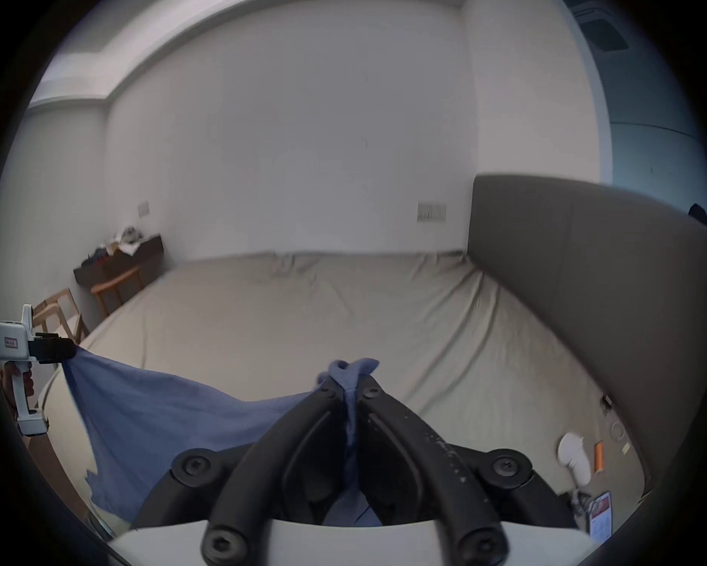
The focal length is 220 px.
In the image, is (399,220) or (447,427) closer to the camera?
(447,427)

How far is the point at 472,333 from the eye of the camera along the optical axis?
572 mm

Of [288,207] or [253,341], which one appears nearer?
[253,341]

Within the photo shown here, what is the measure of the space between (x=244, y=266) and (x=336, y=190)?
0.68 meters

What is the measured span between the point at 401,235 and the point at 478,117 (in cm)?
90.3

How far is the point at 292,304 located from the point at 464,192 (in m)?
1.13

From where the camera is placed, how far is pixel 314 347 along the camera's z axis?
565 mm

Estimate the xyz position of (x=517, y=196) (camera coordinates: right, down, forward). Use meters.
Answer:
(0.674, -0.358, 0.671)

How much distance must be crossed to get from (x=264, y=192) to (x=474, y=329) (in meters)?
1.27

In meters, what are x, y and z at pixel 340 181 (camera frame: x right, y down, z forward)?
(-0.074, -0.571, 1.124)

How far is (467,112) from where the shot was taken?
88.5 cm

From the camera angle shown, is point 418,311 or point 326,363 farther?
point 418,311

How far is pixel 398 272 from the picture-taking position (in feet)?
3.28

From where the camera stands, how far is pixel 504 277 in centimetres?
82.1

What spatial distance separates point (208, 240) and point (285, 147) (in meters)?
0.82

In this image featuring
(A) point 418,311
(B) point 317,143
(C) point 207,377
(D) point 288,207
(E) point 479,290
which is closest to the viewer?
(C) point 207,377

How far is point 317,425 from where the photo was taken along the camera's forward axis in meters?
0.07

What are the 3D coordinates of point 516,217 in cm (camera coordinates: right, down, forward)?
(67.5, -27.4, 70.0)

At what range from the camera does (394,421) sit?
66mm

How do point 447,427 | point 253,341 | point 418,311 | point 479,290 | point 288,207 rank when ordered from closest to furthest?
1. point 447,427
2. point 253,341
3. point 418,311
4. point 479,290
5. point 288,207

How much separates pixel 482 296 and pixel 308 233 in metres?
0.99

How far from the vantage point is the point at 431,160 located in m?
1.04

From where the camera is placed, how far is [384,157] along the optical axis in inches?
41.61
